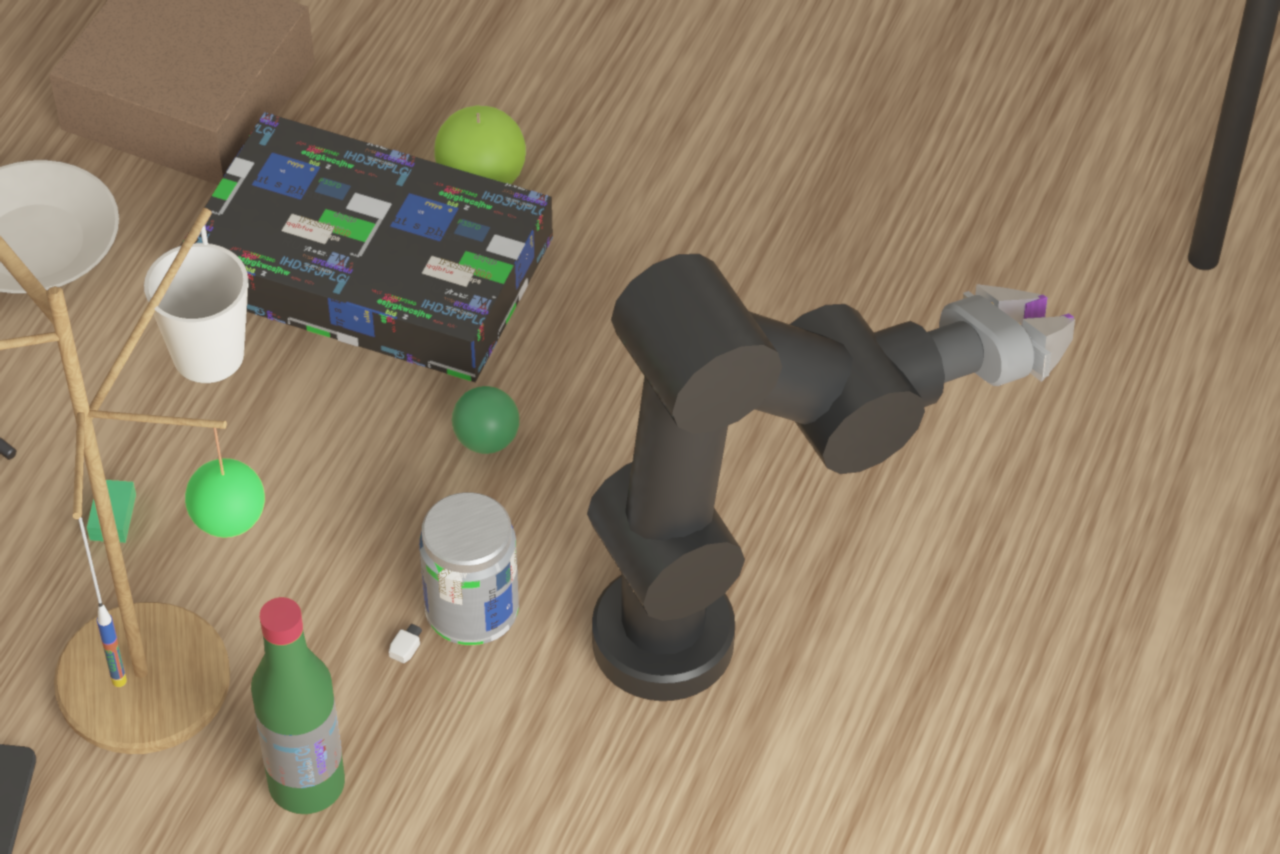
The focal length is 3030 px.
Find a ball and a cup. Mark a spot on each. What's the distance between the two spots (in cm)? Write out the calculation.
Ball: at (224, 498), depth: about 215.1 cm
Cup: at (202, 311), depth: about 223.9 cm
Difference in the image plane: about 13.9 cm
Depth difference = 223.9 - 215.1 = 8.8 cm
Distance = sqrt(difference in the image plane^2 + depth difference^2) = sqrt(13.9^2 + 8.8^2) = 16.5 cm
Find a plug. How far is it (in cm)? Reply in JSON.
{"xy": [405, 643], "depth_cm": 241.8}
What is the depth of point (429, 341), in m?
2.57
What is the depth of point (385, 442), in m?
2.55
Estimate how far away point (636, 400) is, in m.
2.58
